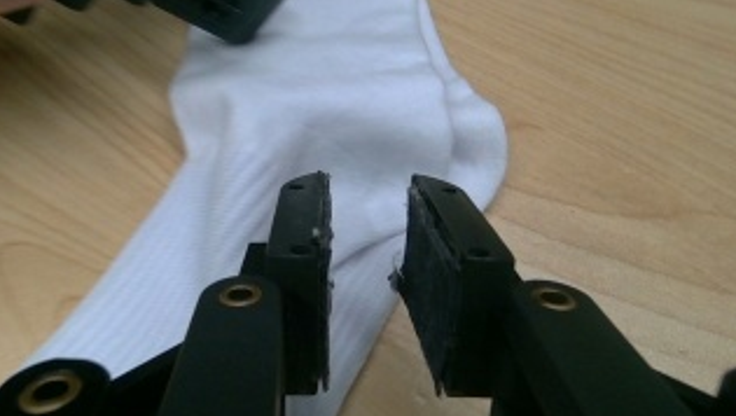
I need to know which is nearer the camera, the surface at (533,8) or the surface at (59,167). The surface at (59,167) is closest.
how far apart the surface at (618,237) and the surface at (188,162)
I need it in mm. I get 127 millimetres.
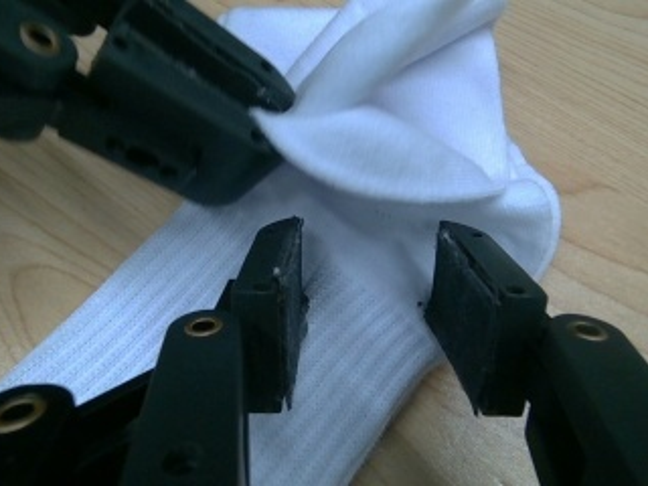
how far apart the surface at (493,302) and the surface at (280,371)
I need it in mm. I get 34 millimetres.
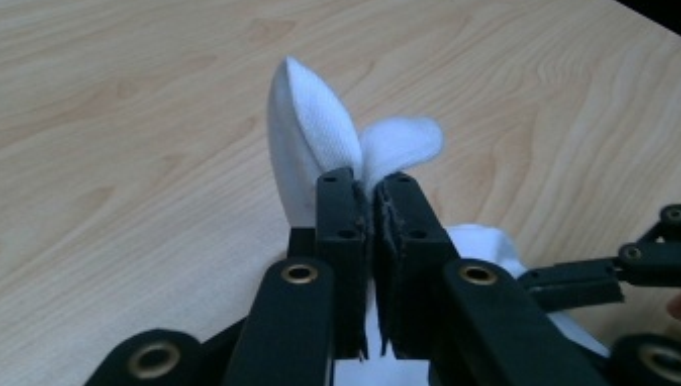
how far apart the surface at (580,83) and the surface at (231,69)
I need it in mm. I get 248 millimetres.
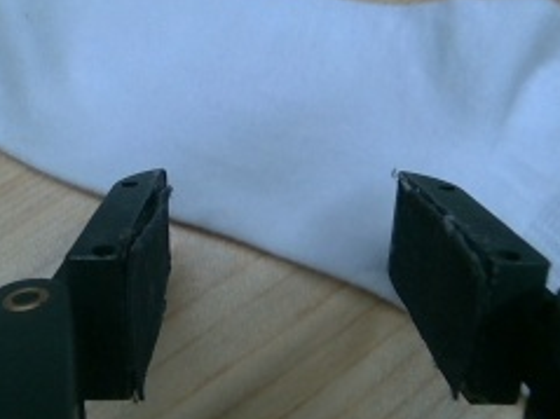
how far apart the surface at (324,64) and the surface at (380,97)
I need it in mm. I get 17 millimetres.
